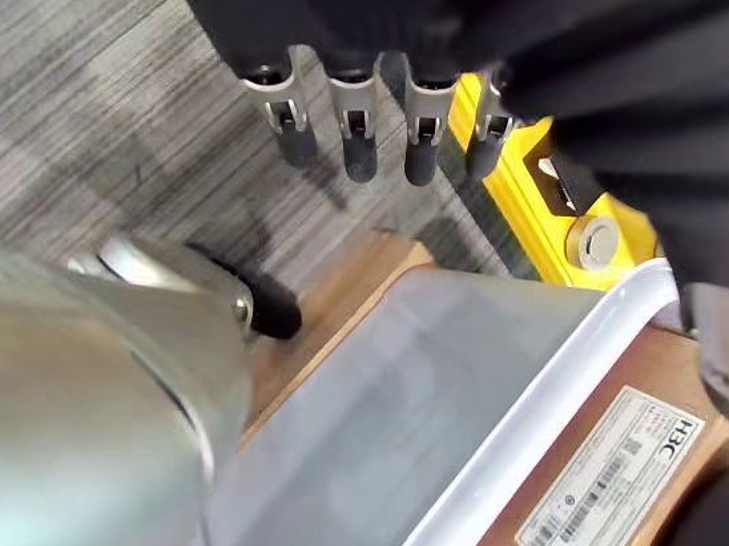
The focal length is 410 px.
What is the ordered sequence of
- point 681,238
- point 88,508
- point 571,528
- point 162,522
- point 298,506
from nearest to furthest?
point 681,238, point 88,508, point 162,522, point 571,528, point 298,506

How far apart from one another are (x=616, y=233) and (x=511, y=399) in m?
0.396

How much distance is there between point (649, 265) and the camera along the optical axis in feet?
0.914

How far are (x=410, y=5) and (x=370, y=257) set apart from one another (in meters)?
0.554

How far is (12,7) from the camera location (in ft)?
1.624

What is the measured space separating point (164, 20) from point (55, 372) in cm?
54.1

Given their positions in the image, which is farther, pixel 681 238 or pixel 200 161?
pixel 200 161

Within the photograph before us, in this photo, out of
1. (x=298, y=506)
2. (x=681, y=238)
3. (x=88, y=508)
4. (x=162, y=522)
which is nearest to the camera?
(x=681, y=238)

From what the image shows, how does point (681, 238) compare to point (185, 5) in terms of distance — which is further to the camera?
point (185, 5)

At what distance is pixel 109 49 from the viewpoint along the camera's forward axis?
527mm

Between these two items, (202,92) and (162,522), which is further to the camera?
(202,92)

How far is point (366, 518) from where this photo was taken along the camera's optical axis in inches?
11.36

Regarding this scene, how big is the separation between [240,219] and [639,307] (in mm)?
506

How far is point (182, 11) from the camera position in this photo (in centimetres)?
54.0

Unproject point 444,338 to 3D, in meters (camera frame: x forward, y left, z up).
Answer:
(0.390, -0.077, -0.062)

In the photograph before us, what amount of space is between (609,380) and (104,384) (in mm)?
285

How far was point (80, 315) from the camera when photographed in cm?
18.1

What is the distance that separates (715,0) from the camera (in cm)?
4.0

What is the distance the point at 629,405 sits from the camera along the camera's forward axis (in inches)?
9.91

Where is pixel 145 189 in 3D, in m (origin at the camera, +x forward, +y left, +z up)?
(0.565, 0.281, 0.108)

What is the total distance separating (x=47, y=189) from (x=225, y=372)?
0.430m

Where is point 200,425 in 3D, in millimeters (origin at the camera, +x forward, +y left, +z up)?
(206, 79, -74)

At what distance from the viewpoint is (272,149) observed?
1.959ft
